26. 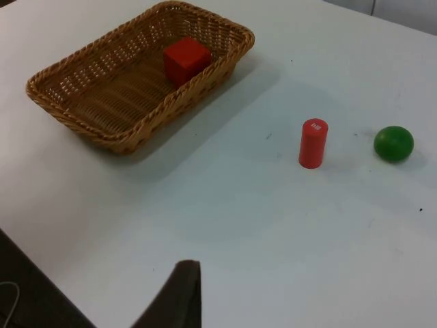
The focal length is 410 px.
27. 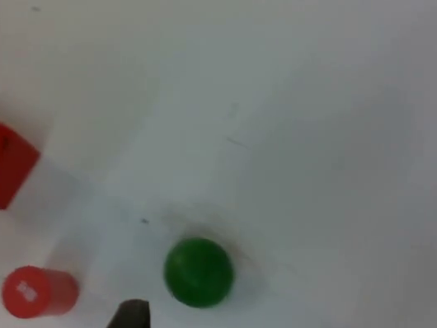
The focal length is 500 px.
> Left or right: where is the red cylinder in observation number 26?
Right.
